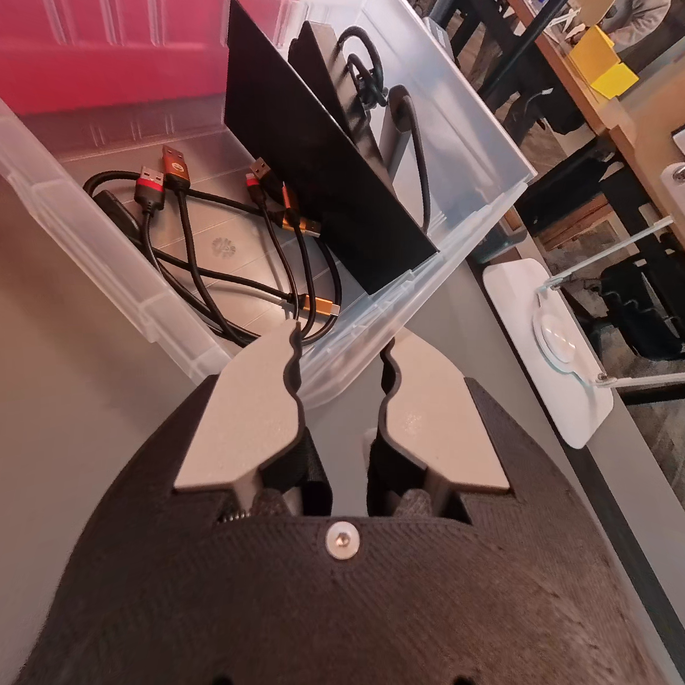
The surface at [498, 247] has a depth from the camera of 12.3 inches.
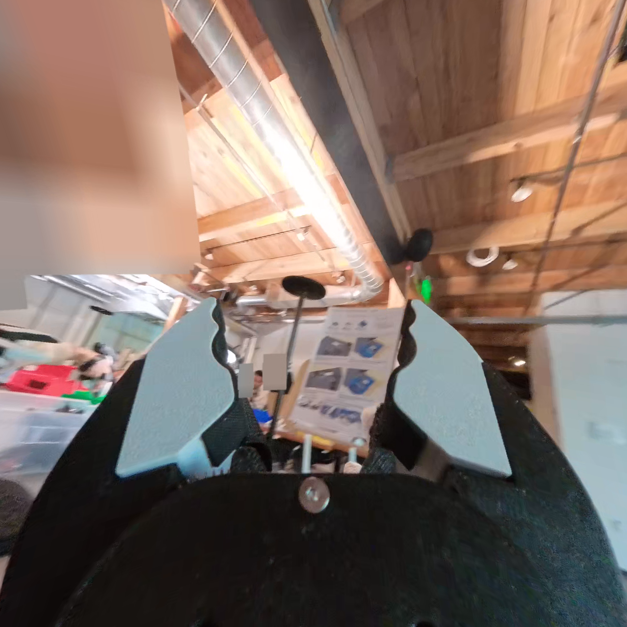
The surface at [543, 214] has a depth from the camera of 113.1 inches.
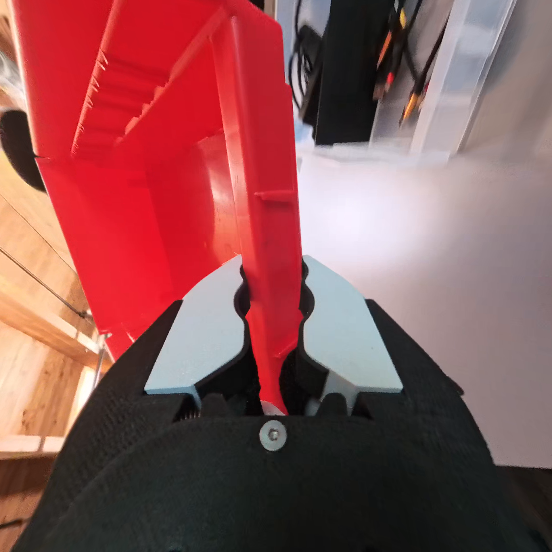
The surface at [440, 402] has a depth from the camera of 2.3 inches.
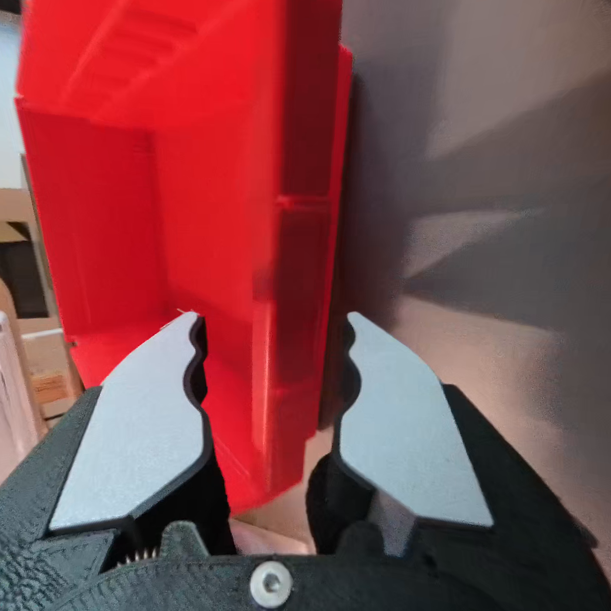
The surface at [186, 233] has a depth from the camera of 12.2 inches.
